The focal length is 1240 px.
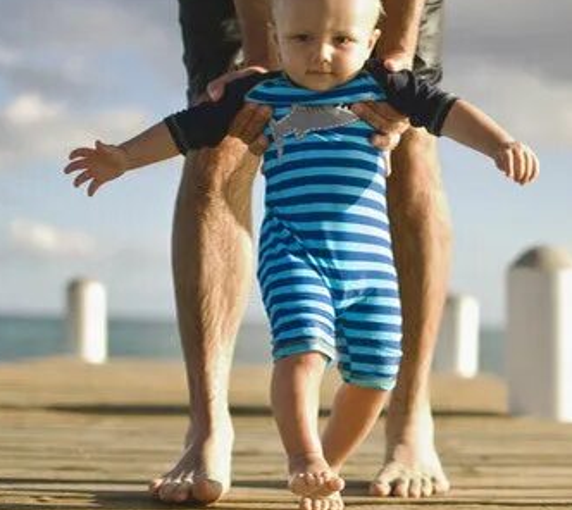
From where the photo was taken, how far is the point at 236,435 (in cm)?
461

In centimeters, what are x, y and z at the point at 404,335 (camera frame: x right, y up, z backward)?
(28, -19, -296)

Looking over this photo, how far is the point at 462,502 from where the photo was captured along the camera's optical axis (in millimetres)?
2728

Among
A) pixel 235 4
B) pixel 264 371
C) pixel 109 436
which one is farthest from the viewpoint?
pixel 264 371

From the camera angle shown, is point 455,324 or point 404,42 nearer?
point 404,42

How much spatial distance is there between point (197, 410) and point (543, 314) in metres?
3.17

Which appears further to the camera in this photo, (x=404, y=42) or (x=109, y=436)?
(x=109, y=436)

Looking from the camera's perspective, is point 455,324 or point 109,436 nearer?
point 109,436

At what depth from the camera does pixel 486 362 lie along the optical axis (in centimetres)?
5172

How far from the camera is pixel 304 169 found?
2.55 meters

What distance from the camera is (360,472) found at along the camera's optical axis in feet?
11.1

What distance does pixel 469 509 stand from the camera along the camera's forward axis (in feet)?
8.62

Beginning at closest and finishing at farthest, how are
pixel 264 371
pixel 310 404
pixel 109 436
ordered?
pixel 310 404
pixel 109 436
pixel 264 371

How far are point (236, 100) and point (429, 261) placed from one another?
0.63 meters

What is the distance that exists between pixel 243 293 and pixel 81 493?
0.59m

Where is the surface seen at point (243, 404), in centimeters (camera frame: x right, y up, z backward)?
(-22, -77, -637)

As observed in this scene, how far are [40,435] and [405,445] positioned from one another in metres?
1.92

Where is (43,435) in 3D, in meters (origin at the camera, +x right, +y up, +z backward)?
(-0.87, -0.65, -4.44)

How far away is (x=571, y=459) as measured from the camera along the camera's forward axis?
3735 millimetres

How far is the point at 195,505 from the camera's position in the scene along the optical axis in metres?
2.60

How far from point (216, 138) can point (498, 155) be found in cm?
61

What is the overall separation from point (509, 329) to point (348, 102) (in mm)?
3378

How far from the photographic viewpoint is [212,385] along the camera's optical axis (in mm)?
2690
